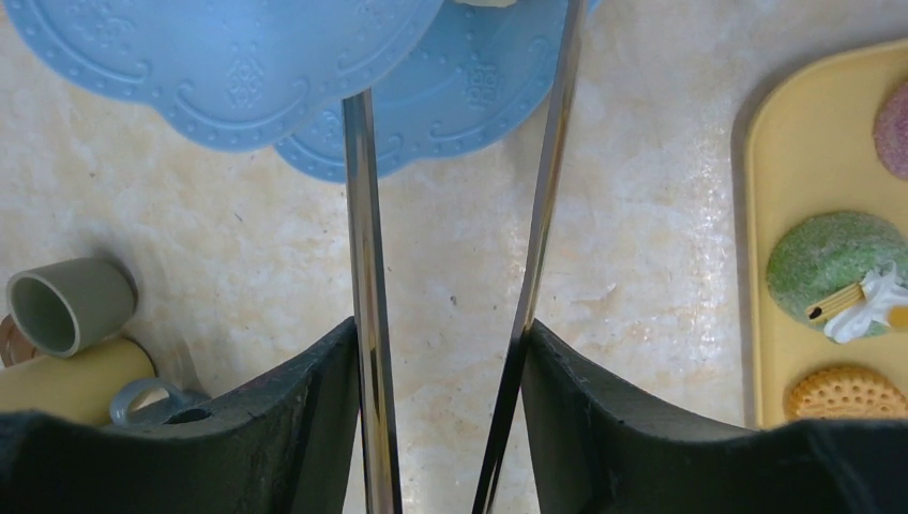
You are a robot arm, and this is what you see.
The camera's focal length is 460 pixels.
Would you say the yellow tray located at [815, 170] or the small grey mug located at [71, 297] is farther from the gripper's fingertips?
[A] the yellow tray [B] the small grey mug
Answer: [B]
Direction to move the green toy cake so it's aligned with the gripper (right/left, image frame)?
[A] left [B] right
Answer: [A]
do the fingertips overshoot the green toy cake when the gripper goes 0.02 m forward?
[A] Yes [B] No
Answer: [B]
